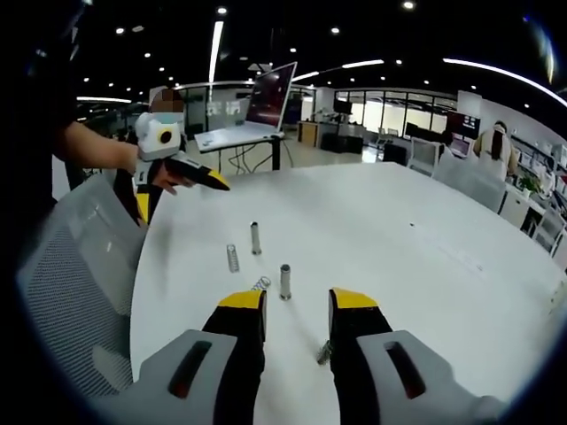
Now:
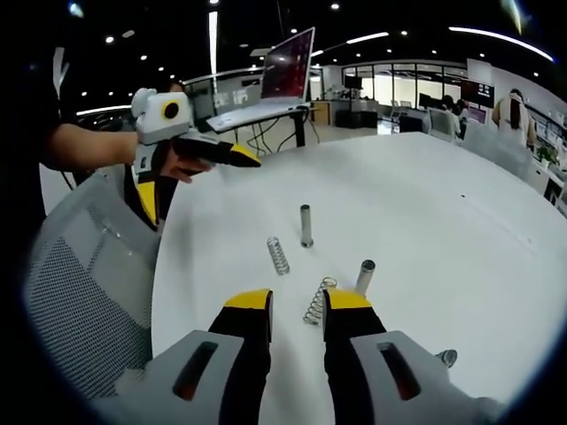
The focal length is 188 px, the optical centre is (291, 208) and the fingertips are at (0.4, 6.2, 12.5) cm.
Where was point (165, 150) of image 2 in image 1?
[158, 167]
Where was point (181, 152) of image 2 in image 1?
[170, 169]
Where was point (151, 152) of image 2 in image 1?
[148, 168]
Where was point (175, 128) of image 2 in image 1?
[168, 151]
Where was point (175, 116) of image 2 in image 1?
[168, 141]
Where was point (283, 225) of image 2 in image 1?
[242, 237]
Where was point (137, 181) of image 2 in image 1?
[136, 190]
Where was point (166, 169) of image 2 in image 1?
[157, 180]
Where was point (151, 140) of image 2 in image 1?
[149, 158]
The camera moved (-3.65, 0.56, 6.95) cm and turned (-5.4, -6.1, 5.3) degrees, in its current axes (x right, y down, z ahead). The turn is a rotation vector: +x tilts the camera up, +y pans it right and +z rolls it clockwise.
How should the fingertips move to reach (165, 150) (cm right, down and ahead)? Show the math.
In image 1: (158, 167)
Lens distortion: too large to triangulate
Depth by eye ≈ 20.2 cm
Right of the camera ≈ -16.9 cm
Down from the camera ≈ -7.7 cm
Offset = (right, down, depth) - fingertips = (-16.9, -7.7, 20.2) - (0.4, 6.2, 12.5) = (-17.3, -13.9, 7.7) cm
Between the fingers? no
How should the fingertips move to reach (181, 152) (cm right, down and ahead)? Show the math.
In image 1: (170, 169)
Lens distortion: too large to triangulate
Depth by eye ≈ 22.3 cm
Right of the camera ≈ -15.5 cm
Down from the camera ≈ -7.8 cm
Offset = (right, down, depth) - fingertips = (-15.5, -7.8, 22.3) - (0.4, 6.2, 12.5) = (-15.9, -14.0, 9.8) cm
Between the fingers? no
